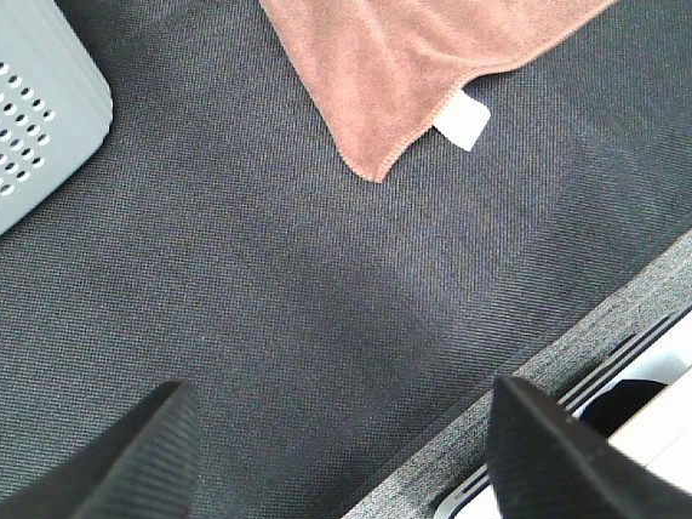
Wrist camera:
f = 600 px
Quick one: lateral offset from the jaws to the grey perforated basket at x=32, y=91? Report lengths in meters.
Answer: left by 0.138
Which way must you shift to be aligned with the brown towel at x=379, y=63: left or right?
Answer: right
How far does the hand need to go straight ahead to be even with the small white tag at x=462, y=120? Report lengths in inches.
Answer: 9.8
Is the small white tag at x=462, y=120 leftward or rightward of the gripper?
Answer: right
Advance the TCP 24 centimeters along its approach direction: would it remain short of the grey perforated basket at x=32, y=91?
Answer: no
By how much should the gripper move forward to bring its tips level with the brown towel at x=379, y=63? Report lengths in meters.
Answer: 0.270
